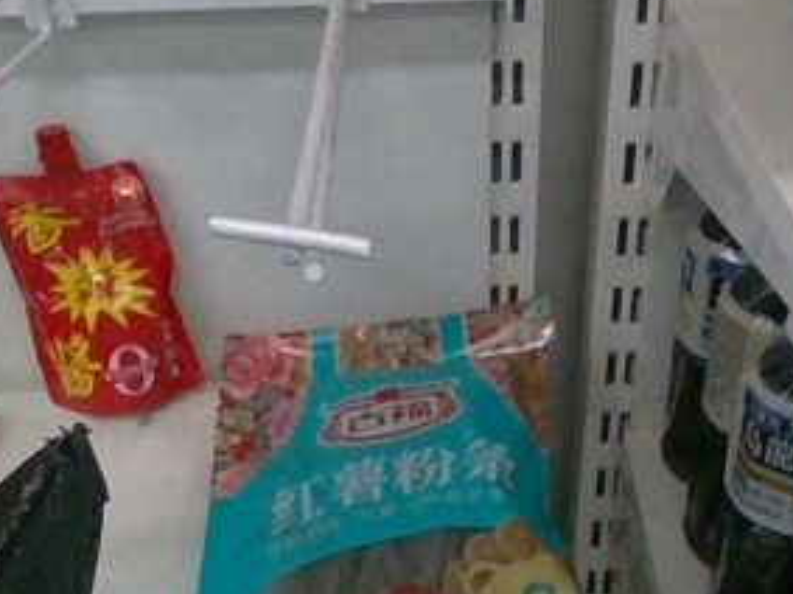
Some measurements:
(1) How broad is the red pouch @ x=82, y=236? In cm, please. Just the number.
Solution: 9
